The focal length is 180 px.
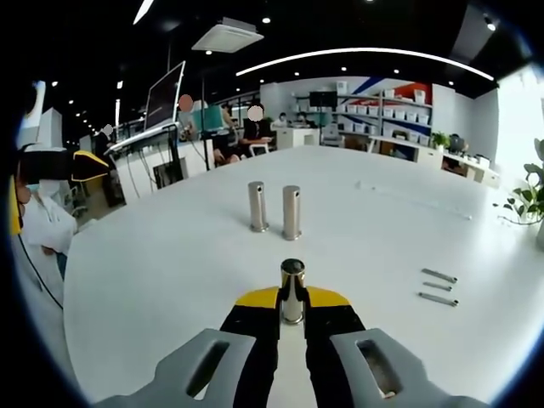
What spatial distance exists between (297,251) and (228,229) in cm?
10.6

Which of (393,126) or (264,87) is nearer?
(393,126)

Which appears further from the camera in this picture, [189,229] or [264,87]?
[264,87]

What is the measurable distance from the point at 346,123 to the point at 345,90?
105.9 cm

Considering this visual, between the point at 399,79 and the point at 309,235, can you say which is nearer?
the point at 309,235

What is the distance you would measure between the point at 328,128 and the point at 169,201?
414.0 cm

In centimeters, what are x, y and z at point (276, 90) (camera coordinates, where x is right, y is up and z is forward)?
(-24.0, 411.3, 539.5)

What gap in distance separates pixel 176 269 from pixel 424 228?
35.6 centimetres

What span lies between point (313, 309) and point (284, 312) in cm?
5.6

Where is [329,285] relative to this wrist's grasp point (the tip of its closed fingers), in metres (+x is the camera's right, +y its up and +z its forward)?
(0.039, -0.012, 0.030)

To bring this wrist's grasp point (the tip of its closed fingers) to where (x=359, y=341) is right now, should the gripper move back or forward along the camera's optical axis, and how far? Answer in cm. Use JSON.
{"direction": "back", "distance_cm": 7.9}

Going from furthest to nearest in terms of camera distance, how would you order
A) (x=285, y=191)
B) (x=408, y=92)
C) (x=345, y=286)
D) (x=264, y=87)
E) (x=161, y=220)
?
(x=264, y=87) → (x=408, y=92) → (x=161, y=220) → (x=285, y=191) → (x=345, y=286)

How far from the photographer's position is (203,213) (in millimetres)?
287

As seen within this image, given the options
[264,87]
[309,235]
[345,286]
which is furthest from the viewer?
[264,87]

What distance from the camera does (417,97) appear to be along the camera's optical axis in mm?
3015

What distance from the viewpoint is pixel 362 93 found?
4.127 metres

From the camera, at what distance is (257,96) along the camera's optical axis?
5.642 metres

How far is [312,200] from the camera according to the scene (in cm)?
32.7

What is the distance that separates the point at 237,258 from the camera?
0.191 m

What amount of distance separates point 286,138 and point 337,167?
3.083 m

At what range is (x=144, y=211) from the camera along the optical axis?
30.0 cm

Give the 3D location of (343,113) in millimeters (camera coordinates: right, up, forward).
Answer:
(1745, 2709, 4500)

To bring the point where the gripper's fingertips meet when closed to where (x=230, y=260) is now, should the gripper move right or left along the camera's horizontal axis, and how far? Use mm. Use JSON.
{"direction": "left", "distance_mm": 63}

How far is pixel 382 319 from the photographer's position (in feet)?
0.370

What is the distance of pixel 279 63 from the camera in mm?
4259

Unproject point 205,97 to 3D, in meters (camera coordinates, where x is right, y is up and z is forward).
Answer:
(-0.807, 1.133, 1.477)

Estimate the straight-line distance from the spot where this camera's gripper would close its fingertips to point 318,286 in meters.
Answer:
0.043
